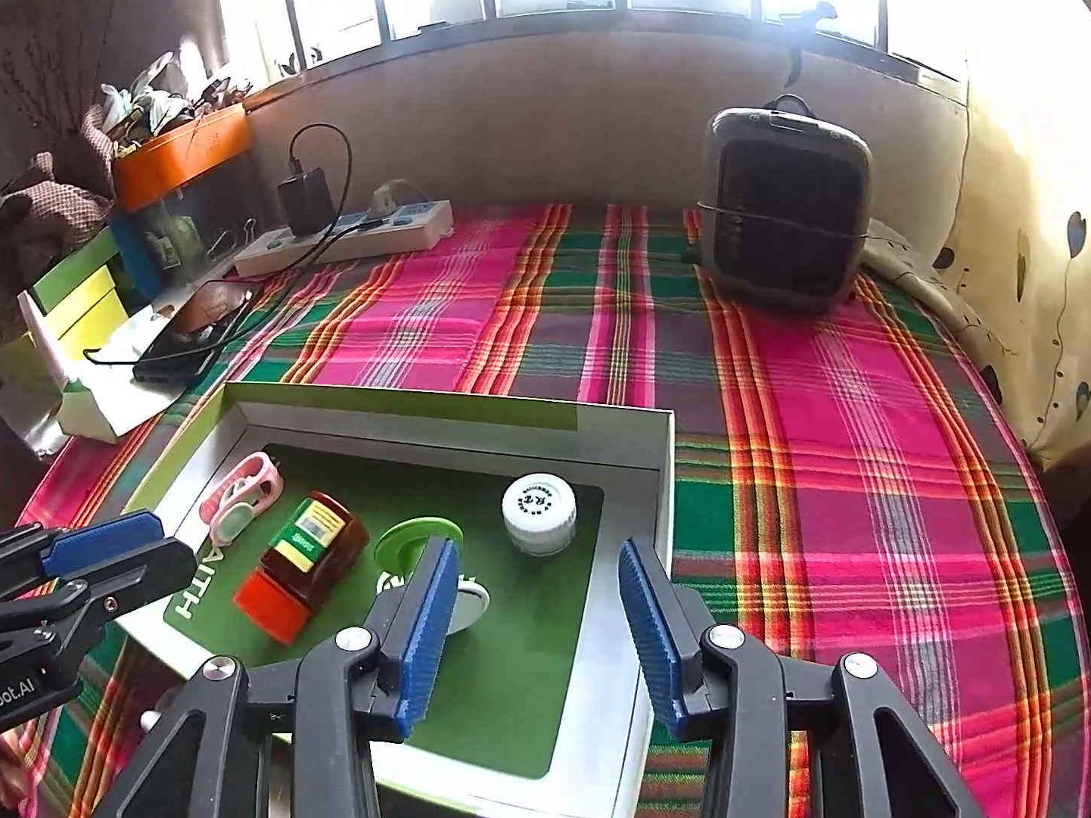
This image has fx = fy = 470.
I'm wondering whether the white bottle is less wide than 0.01 m. Yes or no?
No
For the grey heater and the white bottle, whose distance to the camera is larger? Use a full sentence.
In this photo, of the grey heater and the white bottle, the more distant one is the grey heater.
distance from camera to the jar? Answer in m. Use a full sentence.
The depth at the jar is 0.149 m.
